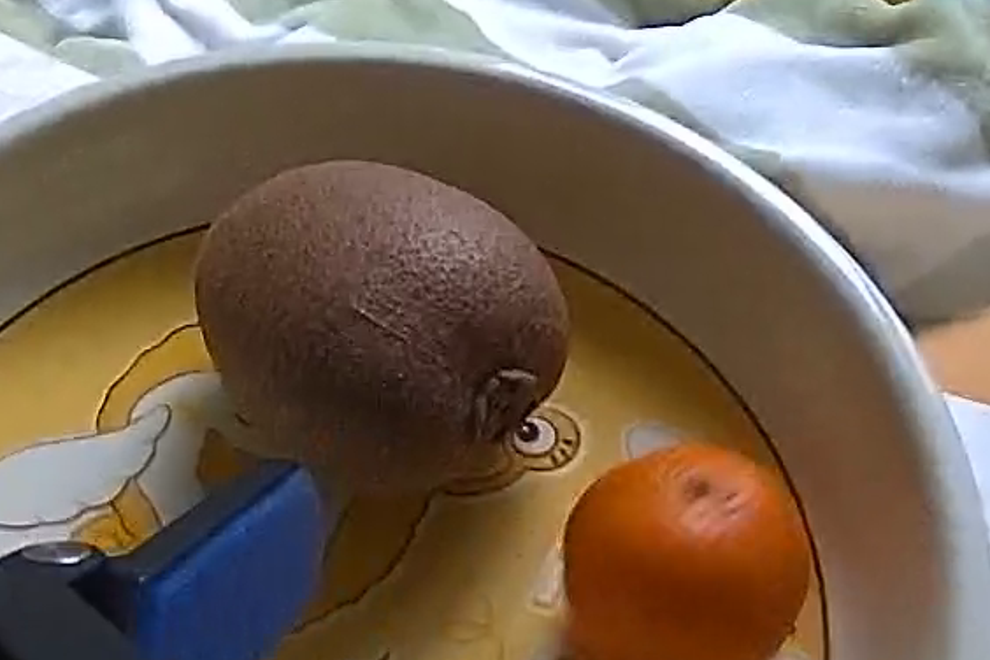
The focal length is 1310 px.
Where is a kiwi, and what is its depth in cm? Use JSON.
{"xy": [383, 350], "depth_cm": 17.7}
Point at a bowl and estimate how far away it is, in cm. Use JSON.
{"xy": [918, 478], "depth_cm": 18.0}
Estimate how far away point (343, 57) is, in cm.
22.7
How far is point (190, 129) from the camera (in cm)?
22.3
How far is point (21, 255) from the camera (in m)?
0.210
